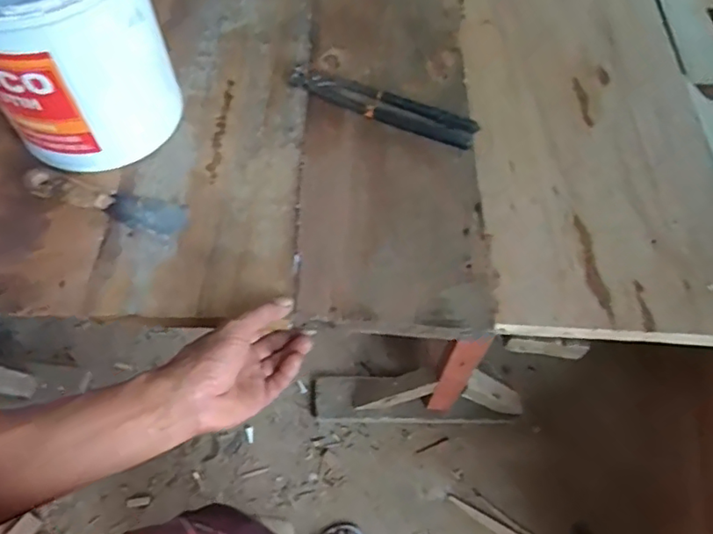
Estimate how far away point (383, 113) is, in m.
0.630
